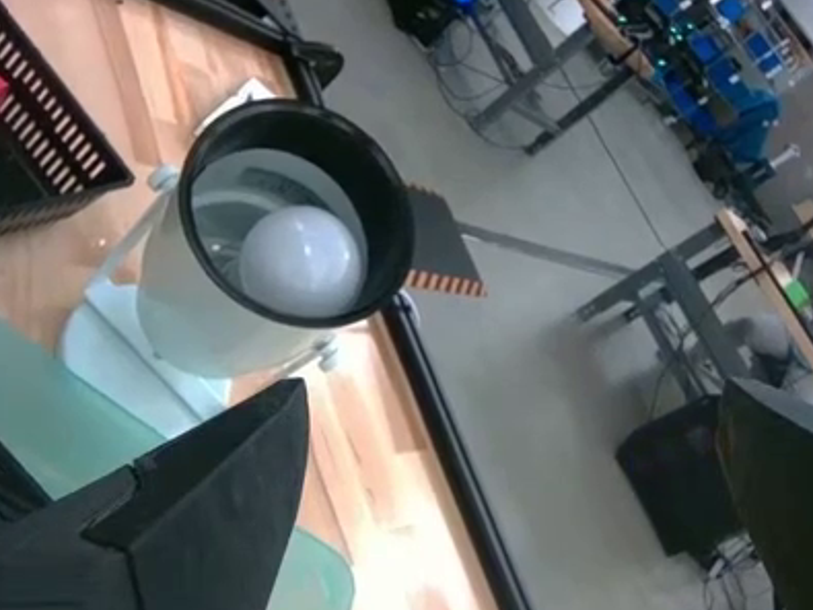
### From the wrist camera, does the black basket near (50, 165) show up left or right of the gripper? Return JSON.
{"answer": "left"}

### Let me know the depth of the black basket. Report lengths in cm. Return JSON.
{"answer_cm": 41.2}

